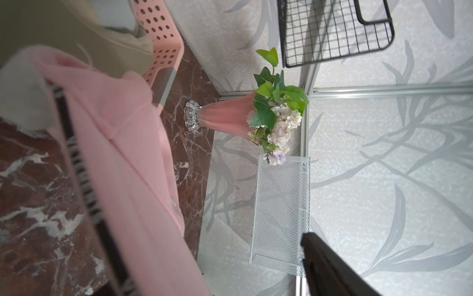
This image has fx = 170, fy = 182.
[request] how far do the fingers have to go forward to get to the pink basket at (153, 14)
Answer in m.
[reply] about 0.304m
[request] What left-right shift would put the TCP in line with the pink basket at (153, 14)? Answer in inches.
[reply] 5.8in left
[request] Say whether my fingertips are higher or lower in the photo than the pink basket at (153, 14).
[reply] lower
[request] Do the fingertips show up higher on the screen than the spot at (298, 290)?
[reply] yes
